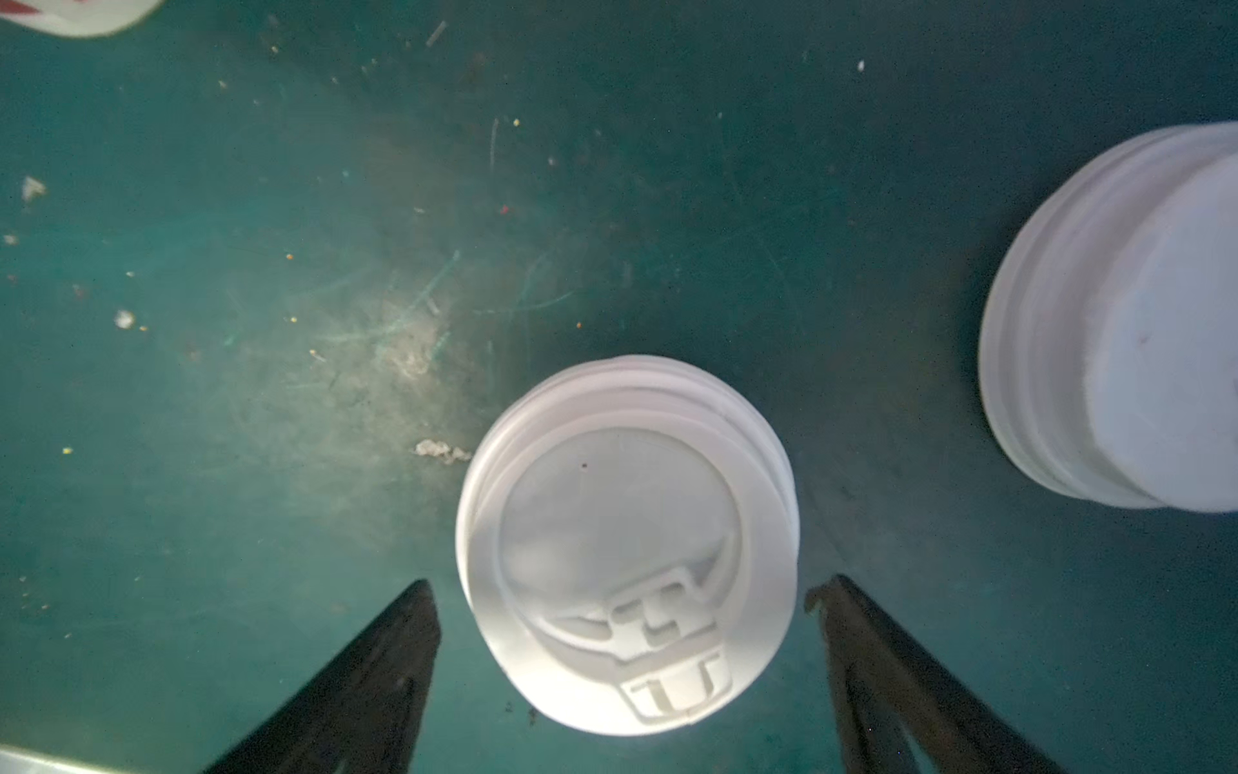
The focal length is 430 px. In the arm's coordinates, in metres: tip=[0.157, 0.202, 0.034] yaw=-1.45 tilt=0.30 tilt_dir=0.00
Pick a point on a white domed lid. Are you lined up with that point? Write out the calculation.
White domed lid: pixel (629, 550)
Going straight down, the gripper lands at: (620, 611)
Offset right in the picture ≈ 0.002 m
Offset up in the picture ≈ 0.012 m
Picture right, in the arm's axes = (cos(yaw), sin(yaw)) = (cos(-1.45), sin(-1.45)) = (0.121, -0.993)
Picture up, in the arm's axes = (-sin(yaw), cos(yaw)) = (0.993, 0.121)
Move = offset right * picture right + offset up * picture up = 0.002 * (0.121, -0.993) + 0.012 * (0.993, 0.121) = (0.012, -0.001) m
Target = tip + move = (0.157, 0.202) + (0.012, -0.001) = (0.169, 0.201) m
Distance to move = sqrt(0.012^2 + (-0.001)^2) = 0.012 m
Lined up (within 0.02 m)? 0.012 < 0.02, so yes
